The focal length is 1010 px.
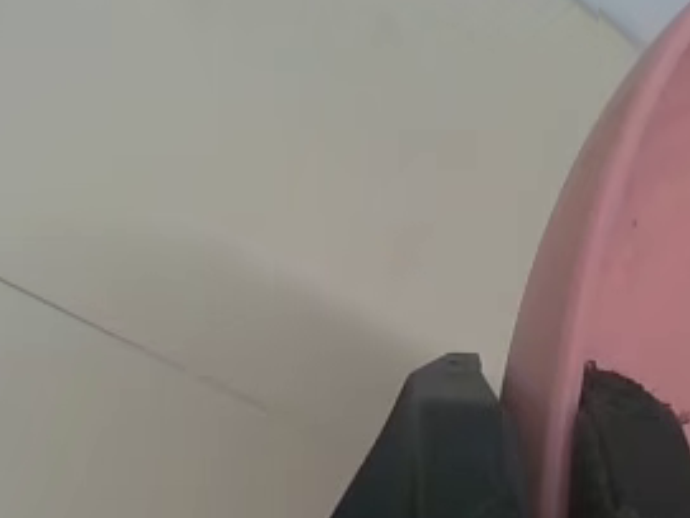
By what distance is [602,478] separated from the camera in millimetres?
71

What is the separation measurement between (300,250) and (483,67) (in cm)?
14.1

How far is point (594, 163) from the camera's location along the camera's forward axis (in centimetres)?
9.4

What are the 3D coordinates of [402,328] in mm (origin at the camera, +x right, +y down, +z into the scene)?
(17, 20, 285)

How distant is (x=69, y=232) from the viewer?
0.24 meters

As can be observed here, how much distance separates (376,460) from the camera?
0.08m

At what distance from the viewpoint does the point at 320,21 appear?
33.6 centimetres

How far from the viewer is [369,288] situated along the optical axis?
11.25 inches

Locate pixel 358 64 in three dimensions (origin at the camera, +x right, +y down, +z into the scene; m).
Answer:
(0.005, -0.064, 0.336)

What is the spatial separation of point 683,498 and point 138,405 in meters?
0.17

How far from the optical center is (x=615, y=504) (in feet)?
0.22

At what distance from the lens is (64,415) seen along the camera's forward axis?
0.22 meters

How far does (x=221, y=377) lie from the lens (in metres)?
0.24

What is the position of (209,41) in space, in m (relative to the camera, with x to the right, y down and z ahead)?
(-0.038, -0.062, 0.297)
